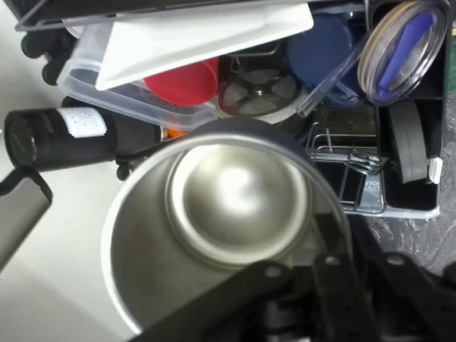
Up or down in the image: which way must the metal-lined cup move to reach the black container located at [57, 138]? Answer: Up.
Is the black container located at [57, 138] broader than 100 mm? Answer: No.
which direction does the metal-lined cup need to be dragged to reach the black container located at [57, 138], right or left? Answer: Left.
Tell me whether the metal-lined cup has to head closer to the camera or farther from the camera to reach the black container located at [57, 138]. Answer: Farther.
